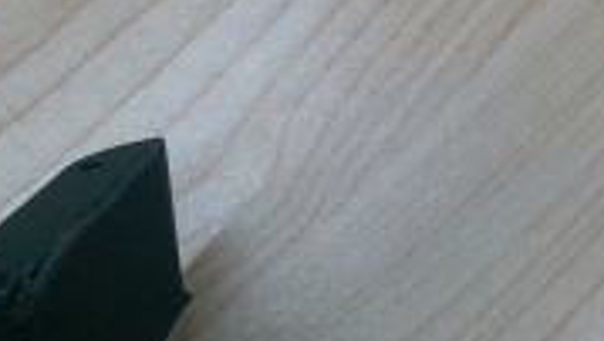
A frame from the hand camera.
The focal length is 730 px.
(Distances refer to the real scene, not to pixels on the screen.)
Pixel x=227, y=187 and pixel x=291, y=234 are 1.2 cm apart.
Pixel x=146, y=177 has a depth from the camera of 8.0 cm.
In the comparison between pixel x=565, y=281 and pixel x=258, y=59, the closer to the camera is pixel x=565, y=281.
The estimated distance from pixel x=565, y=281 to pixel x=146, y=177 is 5.8 cm.
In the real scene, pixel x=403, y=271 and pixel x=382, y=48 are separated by 3.8 cm, point to point.
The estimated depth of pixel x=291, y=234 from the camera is 10.6 cm.
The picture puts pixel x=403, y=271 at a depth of 10.2 cm.
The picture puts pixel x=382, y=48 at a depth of 11.9 cm.
